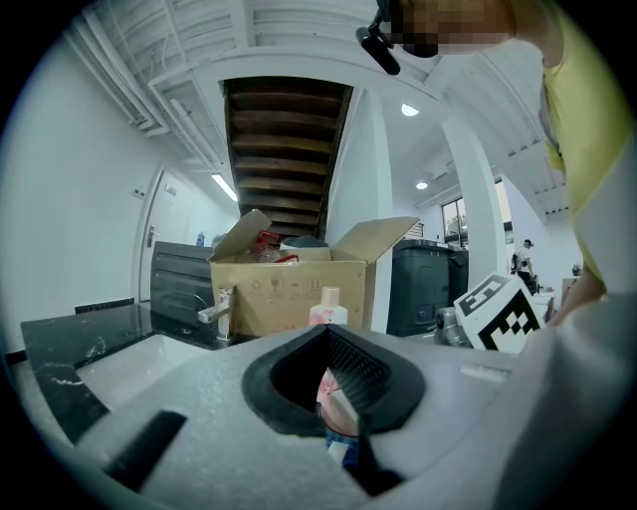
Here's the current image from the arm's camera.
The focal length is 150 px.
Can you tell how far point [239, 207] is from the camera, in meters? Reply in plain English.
2.005 meters from the camera.
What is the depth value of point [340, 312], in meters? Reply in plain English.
Maybe 0.236 meters.
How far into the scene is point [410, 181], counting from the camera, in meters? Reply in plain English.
Point [410, 181] sits about 5.198 meters away.
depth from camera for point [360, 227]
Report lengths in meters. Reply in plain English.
Maybe 0.886 meters.
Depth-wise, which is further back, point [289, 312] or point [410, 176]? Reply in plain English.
Point [410, 176].
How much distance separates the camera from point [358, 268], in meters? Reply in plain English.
Looks like 0.456 meters.
